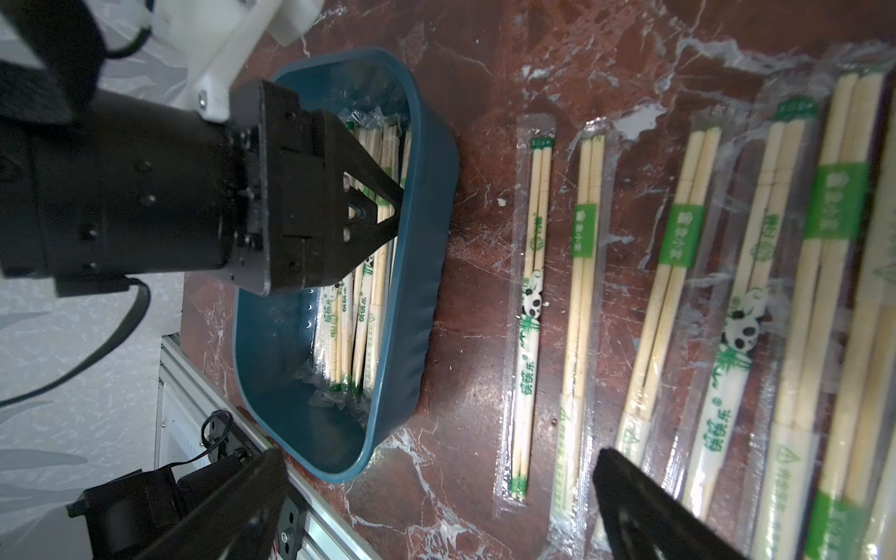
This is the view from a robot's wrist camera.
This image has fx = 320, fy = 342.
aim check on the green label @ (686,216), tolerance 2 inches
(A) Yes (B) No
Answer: B
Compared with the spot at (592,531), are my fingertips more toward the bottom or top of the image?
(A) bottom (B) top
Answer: B
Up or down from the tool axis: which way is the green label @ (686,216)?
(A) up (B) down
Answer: A
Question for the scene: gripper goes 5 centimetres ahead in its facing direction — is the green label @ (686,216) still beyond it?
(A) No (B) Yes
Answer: B
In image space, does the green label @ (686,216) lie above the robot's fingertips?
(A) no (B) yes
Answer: B
